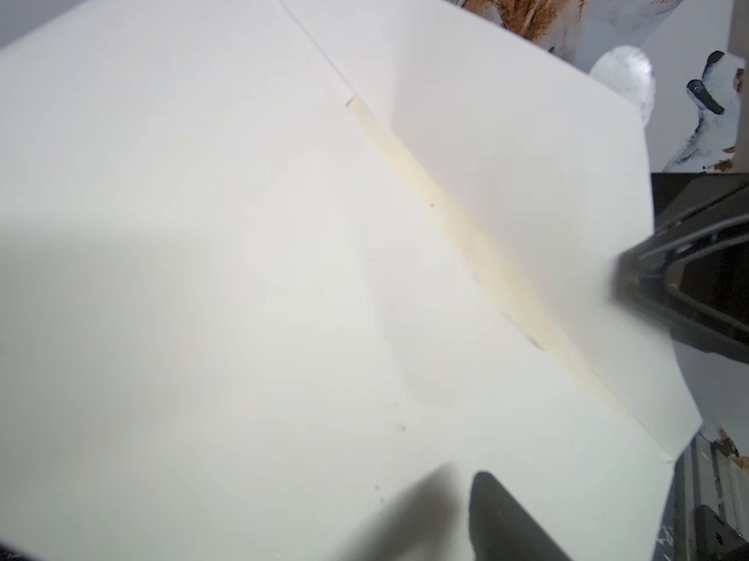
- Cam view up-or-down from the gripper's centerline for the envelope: Up
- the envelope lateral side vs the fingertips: Left
